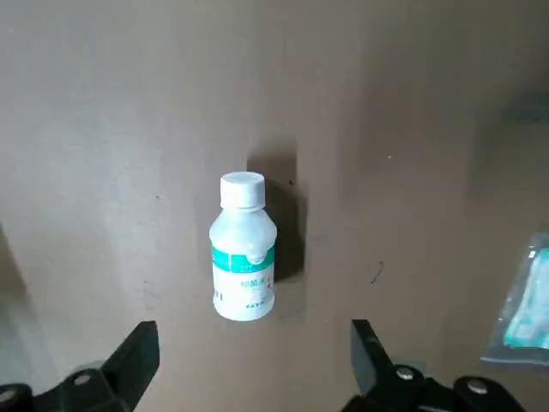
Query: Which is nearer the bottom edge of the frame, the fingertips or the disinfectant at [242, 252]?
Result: The fingertips.
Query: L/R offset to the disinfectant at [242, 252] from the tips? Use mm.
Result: Left 13 millimeters.
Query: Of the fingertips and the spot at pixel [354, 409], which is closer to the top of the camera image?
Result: The fingertips.
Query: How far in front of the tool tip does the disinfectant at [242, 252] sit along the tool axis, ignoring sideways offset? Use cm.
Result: 6.3 centimeters.
